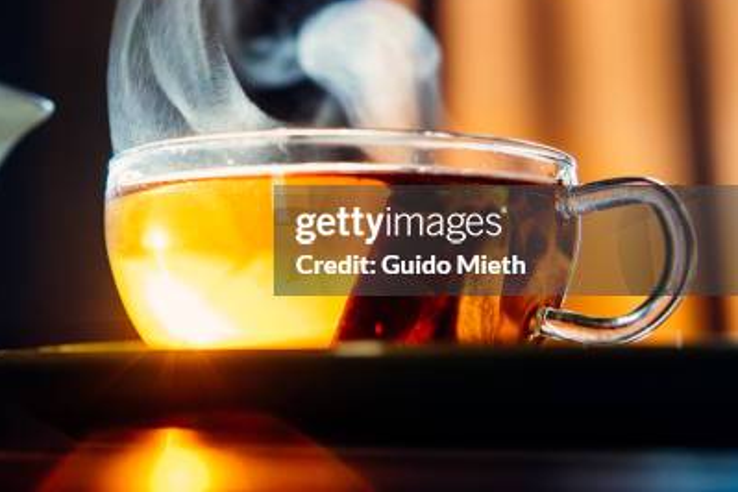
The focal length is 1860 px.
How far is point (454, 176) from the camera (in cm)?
37.6
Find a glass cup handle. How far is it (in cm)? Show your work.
Location: (668, 276)
Edges: (596, 344), (661, 184)
Span in the image = √((661 - 596)² + (344 - 184)²) = 173 px
Real span ≈ 3.6 cm
Distance = focal length · real span / span in the image = 1860 · 3.6 / 173 = 38.7 cm
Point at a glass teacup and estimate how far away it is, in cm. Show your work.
Location: (233, 230)
Edges: (106, 235), (688, 246)
Span in the image = √((688 - 106)² + (246 - 235)²) = 582 px
Real span ≈ 11.9 cm
Distance = focal length · real span / span in the image = 1860 · 11.9 / 582 = 38.0 cm
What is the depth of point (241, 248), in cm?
37.7
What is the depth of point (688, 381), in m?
0.285
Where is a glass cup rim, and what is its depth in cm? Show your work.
Location: (367, 139)
Edges: (115, 154), (574, 158)
Span in the image = √((574 - 115)² + (158 - 154)²) = 459 px
Real span ≈ 9.2 cm
Distance = focal length · real span / span in the image = 1860 · 9.2 / 459 = 37.3 cm
